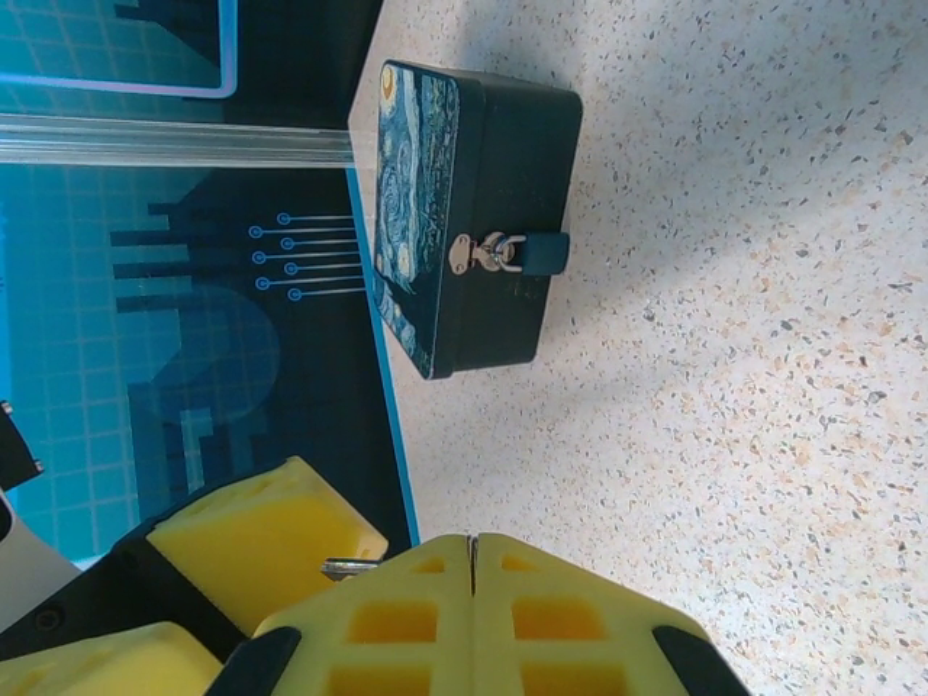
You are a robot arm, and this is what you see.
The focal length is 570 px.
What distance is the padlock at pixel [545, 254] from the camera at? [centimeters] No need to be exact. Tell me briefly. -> The padlock at pixel [545, 254] appears at a camera distance of 32 cm.
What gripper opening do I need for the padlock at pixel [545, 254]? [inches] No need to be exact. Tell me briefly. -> In reality, the padlock at pixel [545, 254] is 1 in wide.
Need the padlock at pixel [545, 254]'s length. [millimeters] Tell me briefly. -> The estimated length of the padlock at pixel [545, 254] is 46 mm.
